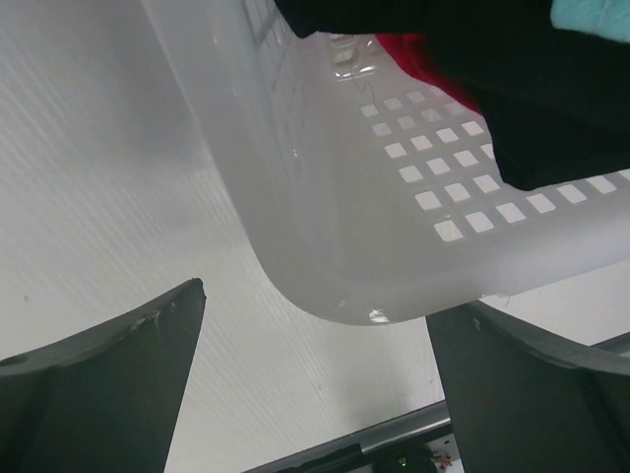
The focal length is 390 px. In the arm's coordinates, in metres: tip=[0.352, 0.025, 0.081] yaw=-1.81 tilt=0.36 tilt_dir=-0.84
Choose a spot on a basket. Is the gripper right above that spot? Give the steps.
Basket: pixel (388, 176)
Going straight down, the gripper lands at: (287, 207)
Gap right in the image ~ 0.036 m
Gap up in the image ~ 0.034 m
Image right, in the arm's axes = (cos(yaw), sin(yaw)) = (cos(-1.81), sin(-1.81)) = (-0.237, -0.972)
Image up, in the arm's axes = (-sin(yaw), cos(yaw)) = (0.972, -0.237)
Move = gap right * image right + gap up * image up = 0.036 * (-0.237, -0.972) + 0.034 * (0.972, -0.237) = (0.025, -0.043) m
Target = tip + move = (0.352, 0.025) + (0.025, -0.043) = (0.377, -0.018) m
Length of the move = sqrt(0.025**2 + (-0.043)**2) = 0.050 m
Lined up (within 0.02 m)? 0.050 >= 0.02, so no
